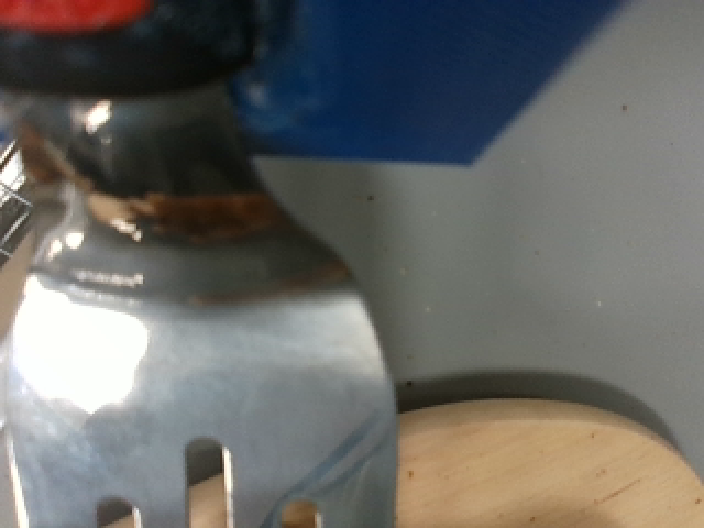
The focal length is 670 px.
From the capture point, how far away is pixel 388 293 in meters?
0.13

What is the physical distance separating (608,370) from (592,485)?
2.7 centimetres

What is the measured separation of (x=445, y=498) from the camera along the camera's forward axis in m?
0.13

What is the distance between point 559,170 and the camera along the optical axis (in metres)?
0.13

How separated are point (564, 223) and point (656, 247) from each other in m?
0.02

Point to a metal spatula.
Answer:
(199,353)

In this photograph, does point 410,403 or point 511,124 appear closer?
point 511,124

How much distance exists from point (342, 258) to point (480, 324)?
0.03 metres

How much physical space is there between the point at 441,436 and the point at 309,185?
0.172 feet

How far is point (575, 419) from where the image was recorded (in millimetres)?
132

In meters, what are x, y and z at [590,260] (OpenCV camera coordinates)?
(0.048, 0.000, 0.141)

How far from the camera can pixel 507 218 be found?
134 millimetres

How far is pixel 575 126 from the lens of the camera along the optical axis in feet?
0.43

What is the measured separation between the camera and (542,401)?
0.14 m

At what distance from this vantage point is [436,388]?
14.2cm

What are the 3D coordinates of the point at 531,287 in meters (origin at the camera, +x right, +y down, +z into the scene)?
(0.035, 0.005, 0.140)
